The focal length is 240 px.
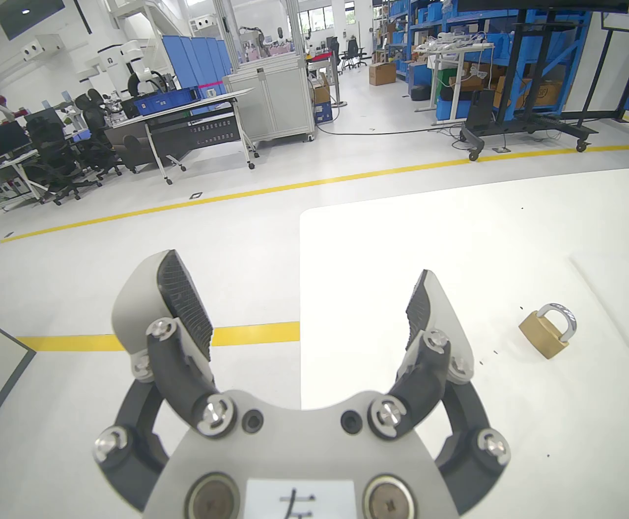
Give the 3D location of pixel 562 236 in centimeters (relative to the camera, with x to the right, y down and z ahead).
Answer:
(41.2, -3.8, 34.7)

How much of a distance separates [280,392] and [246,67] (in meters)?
3.431

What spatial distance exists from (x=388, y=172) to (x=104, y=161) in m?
4.245

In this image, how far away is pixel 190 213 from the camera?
219.0cm

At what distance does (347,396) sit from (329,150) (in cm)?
286.3

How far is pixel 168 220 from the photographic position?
2.181 meters

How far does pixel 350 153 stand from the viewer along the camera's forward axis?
257.4cm

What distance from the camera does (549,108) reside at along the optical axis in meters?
2.131

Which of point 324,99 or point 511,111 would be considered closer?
point 511,111

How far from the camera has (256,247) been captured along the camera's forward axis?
5.453ft

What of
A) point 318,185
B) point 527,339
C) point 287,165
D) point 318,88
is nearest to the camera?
point 527,339

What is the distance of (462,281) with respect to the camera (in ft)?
1.073

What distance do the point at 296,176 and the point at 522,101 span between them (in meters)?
2.544

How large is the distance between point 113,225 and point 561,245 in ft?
10.112

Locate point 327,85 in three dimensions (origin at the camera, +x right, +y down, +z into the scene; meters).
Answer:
(0.333, -2.648, 3.476)

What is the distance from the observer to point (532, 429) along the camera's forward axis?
7.94 inches

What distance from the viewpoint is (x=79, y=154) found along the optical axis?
337.2 cm

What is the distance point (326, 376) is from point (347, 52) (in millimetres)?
8129

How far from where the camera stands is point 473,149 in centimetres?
203.0

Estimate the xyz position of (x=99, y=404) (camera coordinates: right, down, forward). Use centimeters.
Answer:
(-98.7, 68.9, 104.6)

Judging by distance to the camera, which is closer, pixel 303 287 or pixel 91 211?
pixel 303 287

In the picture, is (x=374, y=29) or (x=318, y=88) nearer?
(x=318, y=88)

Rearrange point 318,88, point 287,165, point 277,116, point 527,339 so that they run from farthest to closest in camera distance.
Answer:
point 318,88 > point 277,116 > point 287,165 > point 527,339
